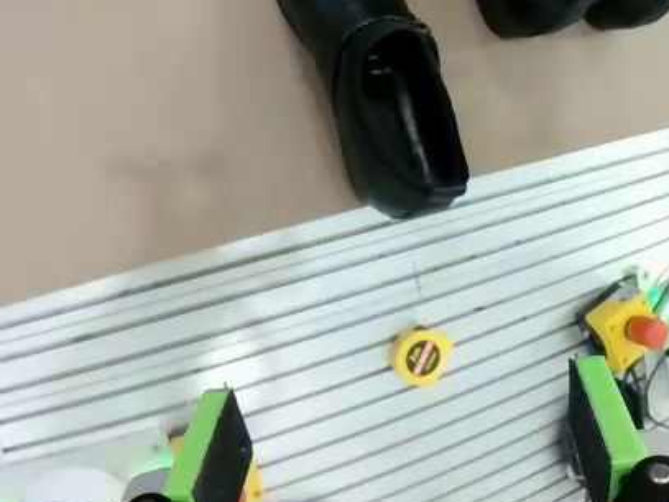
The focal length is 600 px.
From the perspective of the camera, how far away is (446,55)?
1.575 ft

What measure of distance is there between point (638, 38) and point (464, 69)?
0.735 ft

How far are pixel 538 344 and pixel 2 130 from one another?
0.611m

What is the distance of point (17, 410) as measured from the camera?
1.733 feet

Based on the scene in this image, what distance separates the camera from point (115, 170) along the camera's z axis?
414 mm

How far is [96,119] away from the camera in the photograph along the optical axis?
0.405 metres

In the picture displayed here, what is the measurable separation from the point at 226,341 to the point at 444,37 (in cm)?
35.3

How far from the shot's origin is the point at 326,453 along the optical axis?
0.623 meters

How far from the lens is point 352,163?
1.371 ft

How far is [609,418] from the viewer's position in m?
0.110

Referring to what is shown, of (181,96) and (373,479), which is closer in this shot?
(181,96)

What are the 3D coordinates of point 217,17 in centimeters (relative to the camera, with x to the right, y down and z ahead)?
(-9.1, -17.4, 42.4)

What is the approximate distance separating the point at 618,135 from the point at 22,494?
714 millimetres

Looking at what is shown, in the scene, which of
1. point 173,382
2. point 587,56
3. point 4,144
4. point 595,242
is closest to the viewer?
point 4,144

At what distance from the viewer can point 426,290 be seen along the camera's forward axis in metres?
0.642

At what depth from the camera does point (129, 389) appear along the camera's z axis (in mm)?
561

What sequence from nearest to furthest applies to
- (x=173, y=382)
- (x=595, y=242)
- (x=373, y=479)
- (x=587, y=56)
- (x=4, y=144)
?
(x=4, y=144) → (x=587, y=56) → (x=173, y=382) → (x=373, y=479) → (x=595, y=242)

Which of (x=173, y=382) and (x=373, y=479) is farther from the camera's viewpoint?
(x=373, y=479)

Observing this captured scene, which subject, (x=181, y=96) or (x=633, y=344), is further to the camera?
(x=633, y=344)

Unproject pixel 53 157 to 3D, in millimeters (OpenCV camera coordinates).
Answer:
(-205, -65, 399)

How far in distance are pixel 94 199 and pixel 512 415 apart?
20.99 inches

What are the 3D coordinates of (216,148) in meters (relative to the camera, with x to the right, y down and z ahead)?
(-0.089, -0.074, 0.434)

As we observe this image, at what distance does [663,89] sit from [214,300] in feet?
1.699
